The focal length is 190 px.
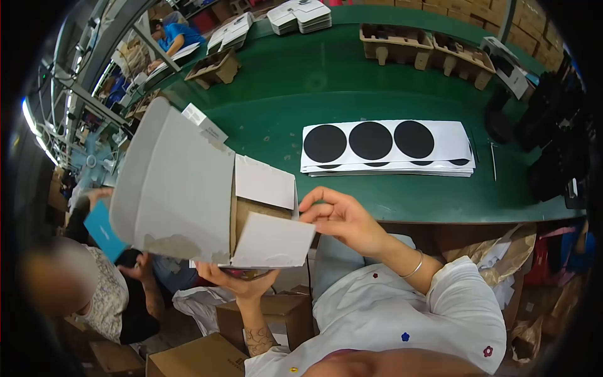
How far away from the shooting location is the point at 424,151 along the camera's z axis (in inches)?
13.81

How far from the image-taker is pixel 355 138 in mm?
398

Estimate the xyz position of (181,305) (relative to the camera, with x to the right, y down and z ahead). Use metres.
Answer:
(-0.547, 0.507, 0.579)

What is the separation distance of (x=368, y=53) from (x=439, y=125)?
324 millimetres

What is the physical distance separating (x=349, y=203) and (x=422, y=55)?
1.797ft

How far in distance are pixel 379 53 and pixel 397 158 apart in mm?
362

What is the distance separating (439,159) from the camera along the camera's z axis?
0.337 metres

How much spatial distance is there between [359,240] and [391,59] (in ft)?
1.939

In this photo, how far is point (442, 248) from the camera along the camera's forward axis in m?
0.748

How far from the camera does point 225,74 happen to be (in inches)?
23.50

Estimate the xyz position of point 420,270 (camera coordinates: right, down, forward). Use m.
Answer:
(0.193, 0.140, 0.267)

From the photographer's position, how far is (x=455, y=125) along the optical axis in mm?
346

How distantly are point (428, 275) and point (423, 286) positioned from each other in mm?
25

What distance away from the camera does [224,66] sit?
0.572m

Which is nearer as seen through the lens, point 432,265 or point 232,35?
point 432,265

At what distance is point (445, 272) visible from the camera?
24.0cm

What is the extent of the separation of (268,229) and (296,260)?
0.076m

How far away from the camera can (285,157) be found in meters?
0.463

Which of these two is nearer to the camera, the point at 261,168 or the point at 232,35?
the point at 261,168

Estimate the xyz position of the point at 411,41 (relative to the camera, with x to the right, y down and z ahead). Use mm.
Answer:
(299, -424, 374)
